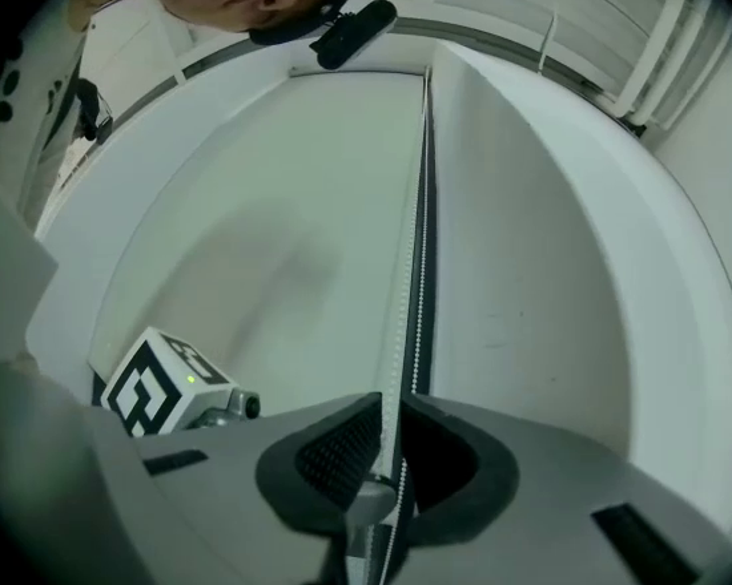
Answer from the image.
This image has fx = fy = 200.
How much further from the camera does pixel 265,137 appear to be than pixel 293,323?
approx. 7.7 inches
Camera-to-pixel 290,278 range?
approx. 10.9 inches
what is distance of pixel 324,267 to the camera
approx. 11.0 inches
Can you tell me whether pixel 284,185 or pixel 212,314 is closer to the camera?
pixel 212,314
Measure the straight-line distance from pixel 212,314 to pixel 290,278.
approx. 5.2 inches
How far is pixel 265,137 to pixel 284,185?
approx. 10.3 inches
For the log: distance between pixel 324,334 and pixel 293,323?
approx. 1.7 inches
